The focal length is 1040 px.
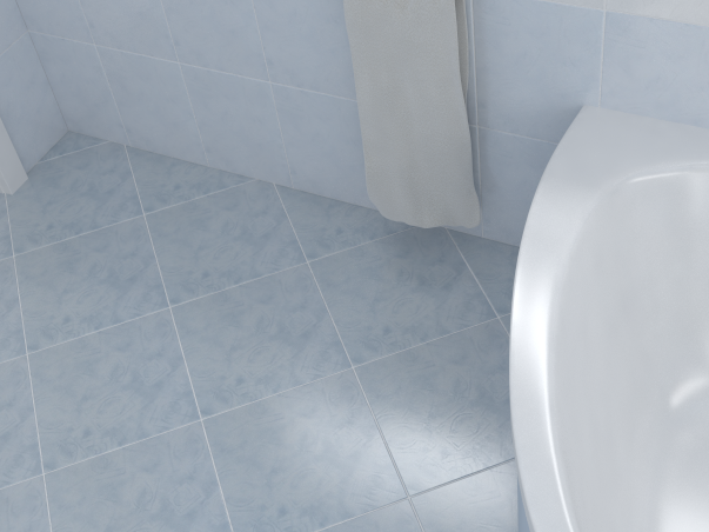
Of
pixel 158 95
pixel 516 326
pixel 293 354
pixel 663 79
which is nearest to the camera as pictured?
pixel 516 326

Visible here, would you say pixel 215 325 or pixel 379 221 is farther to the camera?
pixel 379 221

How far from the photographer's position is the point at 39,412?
2226 mm

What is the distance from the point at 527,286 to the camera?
5.62 ft

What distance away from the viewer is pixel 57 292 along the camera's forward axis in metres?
2.46

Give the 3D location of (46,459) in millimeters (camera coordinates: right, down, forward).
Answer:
(-631, 395, 2140)

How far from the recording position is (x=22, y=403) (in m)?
2.25

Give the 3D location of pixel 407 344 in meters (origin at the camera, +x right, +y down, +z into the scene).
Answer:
(0.11, 0.17, 2.23)

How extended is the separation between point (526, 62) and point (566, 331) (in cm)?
57

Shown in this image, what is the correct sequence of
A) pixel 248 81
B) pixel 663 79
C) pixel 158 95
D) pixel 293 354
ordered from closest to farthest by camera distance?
pixel 663 79, pixel 293 354, pixel 248 81, pixel 158 95

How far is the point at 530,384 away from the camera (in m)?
1.58

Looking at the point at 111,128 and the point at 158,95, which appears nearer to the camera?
the point at 158,95

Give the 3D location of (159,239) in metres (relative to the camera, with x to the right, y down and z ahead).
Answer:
(-0.48, -0.06, 2.54)

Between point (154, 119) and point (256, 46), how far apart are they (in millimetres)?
482

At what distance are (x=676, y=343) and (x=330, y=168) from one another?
3.00 feet

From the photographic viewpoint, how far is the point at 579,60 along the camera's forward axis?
6.36ft

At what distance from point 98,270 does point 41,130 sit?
53cm

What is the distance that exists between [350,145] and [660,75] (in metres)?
0.76

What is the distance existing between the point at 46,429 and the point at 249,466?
1.51 feet

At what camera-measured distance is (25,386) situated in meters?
2.28

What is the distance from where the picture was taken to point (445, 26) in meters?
1.94

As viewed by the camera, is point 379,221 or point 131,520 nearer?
point 131,520

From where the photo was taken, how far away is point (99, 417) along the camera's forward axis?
220 cm
